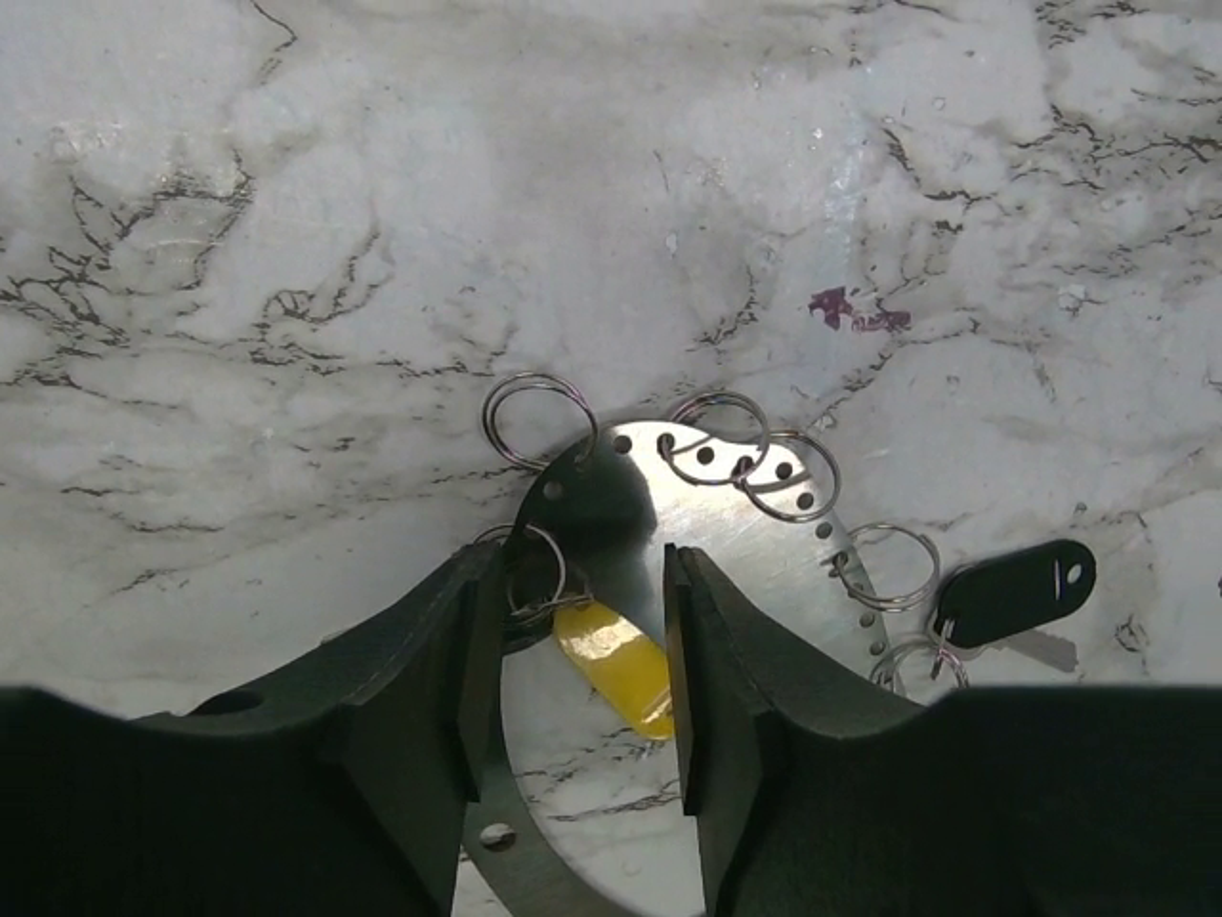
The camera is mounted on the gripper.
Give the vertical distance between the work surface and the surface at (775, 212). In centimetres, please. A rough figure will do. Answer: 0 centimeters
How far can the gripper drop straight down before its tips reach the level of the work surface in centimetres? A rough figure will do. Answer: 2 centimeters
